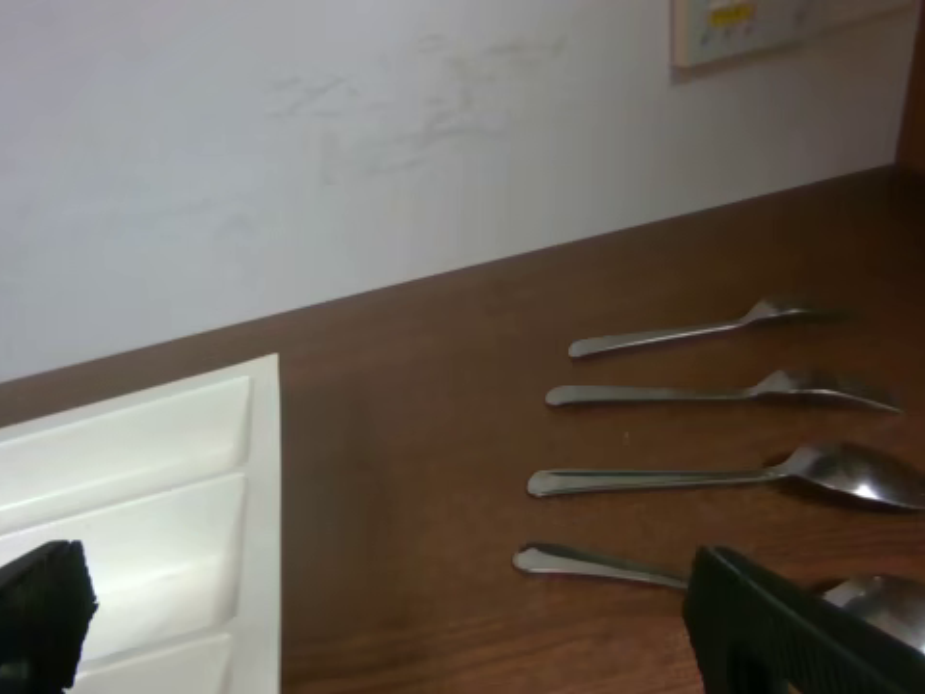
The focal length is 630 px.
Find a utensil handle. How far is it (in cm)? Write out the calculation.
Location: (544, 558)
Endpoints: (515, 556), (665, 571)
Size in pixels = sqrt((665 - 515)^2 + (571 - 556)^2) = 151 px
Actual size: about 6.6 cm
Distance from the camera = focal length * actual size / size in pixels = 630 * 6.6 / 151 = 27.5 cm
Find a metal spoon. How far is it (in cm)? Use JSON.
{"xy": [846, 469], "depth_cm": 29.1}
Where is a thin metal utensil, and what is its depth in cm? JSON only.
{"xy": [775, 309], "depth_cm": 42.7}
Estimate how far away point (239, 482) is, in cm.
32.6
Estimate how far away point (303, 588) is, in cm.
31.3
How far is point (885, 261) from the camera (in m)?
0.46
